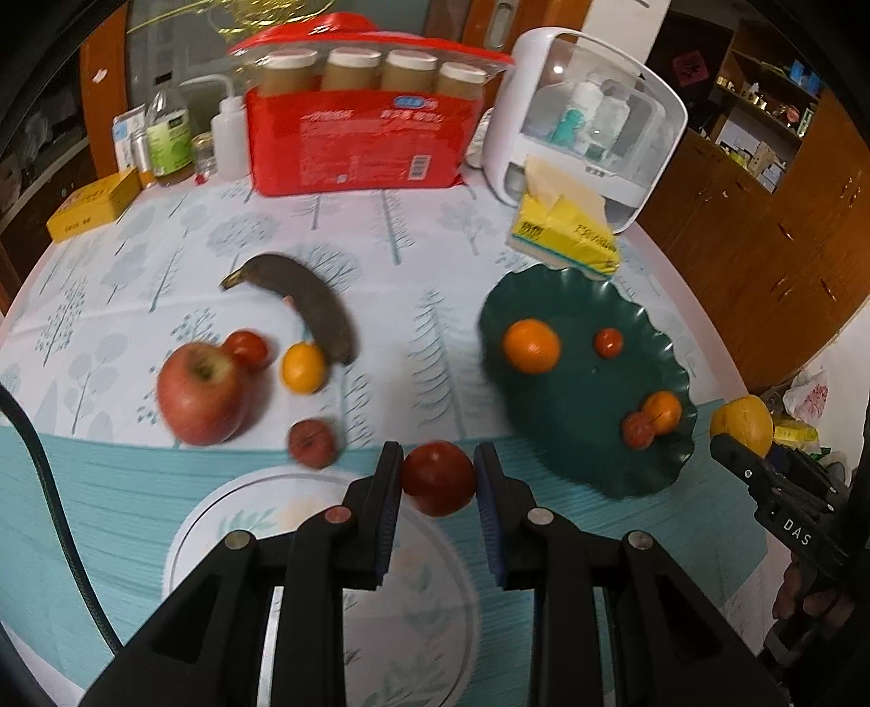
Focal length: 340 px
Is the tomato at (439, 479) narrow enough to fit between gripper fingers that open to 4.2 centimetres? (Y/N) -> Y.
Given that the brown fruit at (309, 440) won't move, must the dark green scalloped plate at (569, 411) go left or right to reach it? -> Left.
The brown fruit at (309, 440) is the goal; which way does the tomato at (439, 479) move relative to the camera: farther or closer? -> Farther.
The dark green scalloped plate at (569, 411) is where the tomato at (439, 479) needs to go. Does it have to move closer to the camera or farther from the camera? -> Farther.
